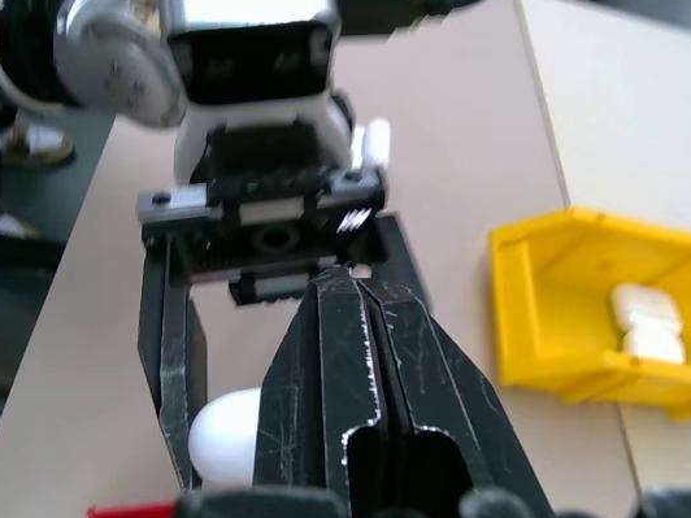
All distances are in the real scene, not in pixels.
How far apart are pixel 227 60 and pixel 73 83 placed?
15.3 cm

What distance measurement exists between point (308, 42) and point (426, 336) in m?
0.097

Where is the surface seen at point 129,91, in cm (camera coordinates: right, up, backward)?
(-10.6, 8.2, -24.5)

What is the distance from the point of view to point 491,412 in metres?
0.064

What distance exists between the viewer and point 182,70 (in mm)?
138

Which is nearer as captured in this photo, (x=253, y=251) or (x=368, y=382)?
(x=368, y=382)

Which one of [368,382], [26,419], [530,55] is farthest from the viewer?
[530,55]

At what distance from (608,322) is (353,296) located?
1.223ft

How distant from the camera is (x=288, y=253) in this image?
6.50 inches

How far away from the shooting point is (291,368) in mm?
66

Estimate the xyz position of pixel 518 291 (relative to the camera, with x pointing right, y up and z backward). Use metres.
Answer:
(0.111, -0.021, -0.334)

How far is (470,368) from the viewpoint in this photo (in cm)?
6.9

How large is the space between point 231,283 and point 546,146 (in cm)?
40.5

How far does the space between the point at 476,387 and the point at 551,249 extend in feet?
1.095

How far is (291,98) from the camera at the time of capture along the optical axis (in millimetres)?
158

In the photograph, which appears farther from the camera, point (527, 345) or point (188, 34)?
point (527, 345)

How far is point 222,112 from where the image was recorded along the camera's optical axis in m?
0.159

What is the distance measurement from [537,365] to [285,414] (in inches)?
10.97

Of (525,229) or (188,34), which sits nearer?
(188,34)

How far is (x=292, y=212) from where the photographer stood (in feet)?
0.498

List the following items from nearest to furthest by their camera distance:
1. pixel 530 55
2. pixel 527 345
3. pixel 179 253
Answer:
pixel 179 253, pixel 527 345, pixel 530 55

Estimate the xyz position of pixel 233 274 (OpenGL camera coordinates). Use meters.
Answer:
(-0.036, -0.005, -0.164)

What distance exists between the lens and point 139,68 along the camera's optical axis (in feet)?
0.762
